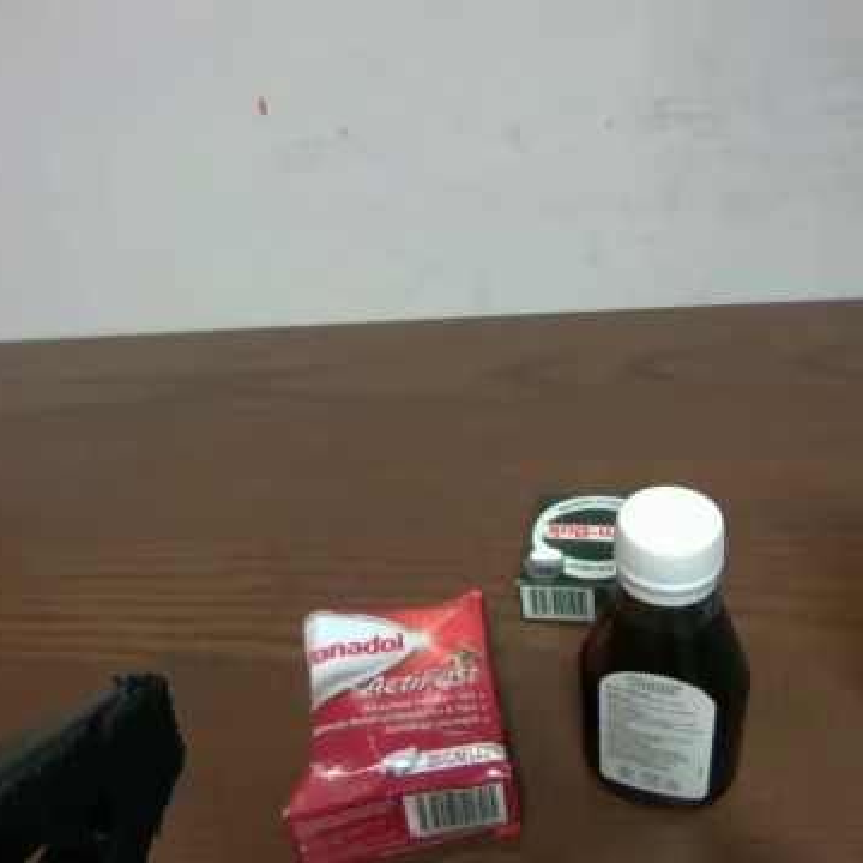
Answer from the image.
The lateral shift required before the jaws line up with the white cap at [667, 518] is 3.9 cm right.
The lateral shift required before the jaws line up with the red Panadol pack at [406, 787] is 3.6 cm left.
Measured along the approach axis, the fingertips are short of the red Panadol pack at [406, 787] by 9.4 cm.
